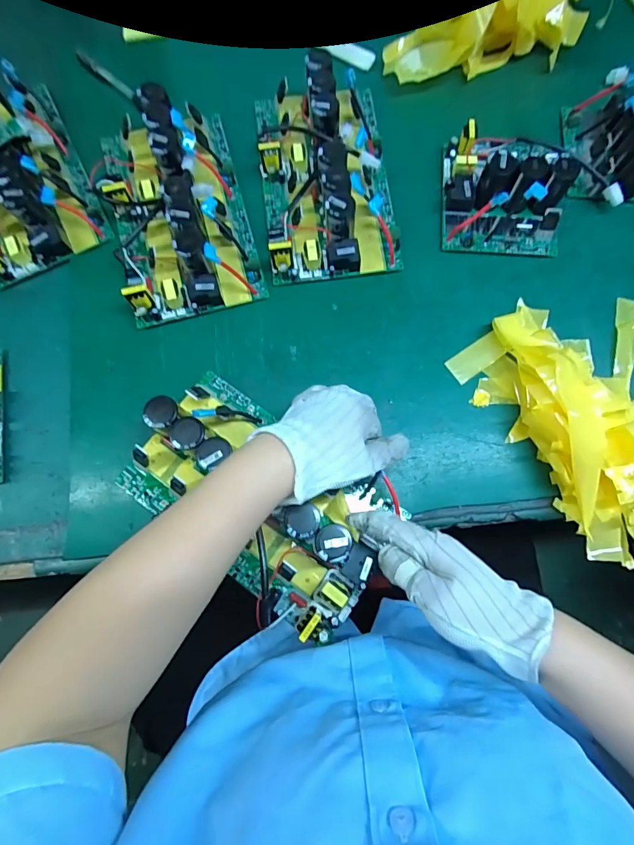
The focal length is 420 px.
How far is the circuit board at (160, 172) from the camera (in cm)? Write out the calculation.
Endpoints: (83, 52), (149, 326)
Real size ≈ 29.1 cm
Size in the image = sqrt((149 - 83)^2 + (326 - 52)^2) = 282 px
Depth = focal length * real size / size in the image = 420 * 29.1 / 282 = 43.3 cm
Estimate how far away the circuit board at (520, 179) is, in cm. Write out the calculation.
Endpoints: (441, 169), (582, 169)
Real size ≈ 14.6 cm
Size in the image = 582 - 441 = 141 px
Depth = focal length * real size / size in the image = 420 * 14.6 / 141 = 43.5 cm
